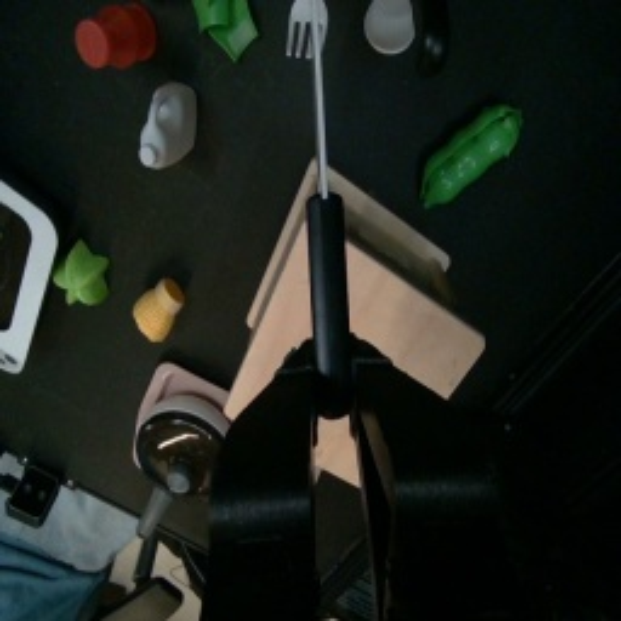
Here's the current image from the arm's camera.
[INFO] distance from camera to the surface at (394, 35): 21.5 centimetres
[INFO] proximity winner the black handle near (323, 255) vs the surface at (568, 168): the black handle near (323, 255)
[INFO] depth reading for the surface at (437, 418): 8.4 centimetres
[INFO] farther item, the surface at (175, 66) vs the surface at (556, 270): the surface at (556, 270)
